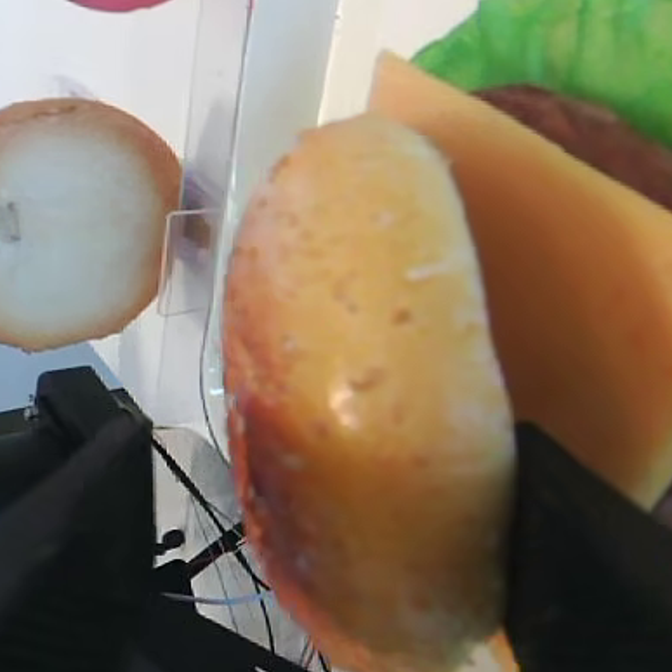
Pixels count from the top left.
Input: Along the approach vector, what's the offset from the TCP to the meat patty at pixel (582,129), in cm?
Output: 3.7
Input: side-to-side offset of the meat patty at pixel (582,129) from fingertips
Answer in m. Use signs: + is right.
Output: 0.044
